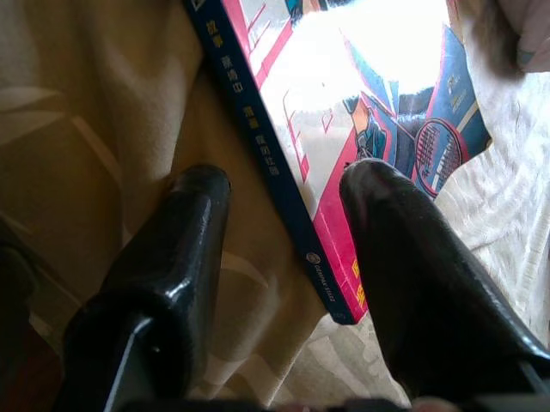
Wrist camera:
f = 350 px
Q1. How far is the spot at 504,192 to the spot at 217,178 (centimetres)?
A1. 36.9 centimetres

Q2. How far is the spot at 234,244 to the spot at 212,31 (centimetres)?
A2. 6.2 centimetres

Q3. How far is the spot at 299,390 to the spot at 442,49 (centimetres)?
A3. 18.1 centimetres

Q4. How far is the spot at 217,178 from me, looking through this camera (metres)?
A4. 0.097 metres

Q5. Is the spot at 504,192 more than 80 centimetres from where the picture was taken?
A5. No

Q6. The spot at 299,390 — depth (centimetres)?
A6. 13.8 centimetres

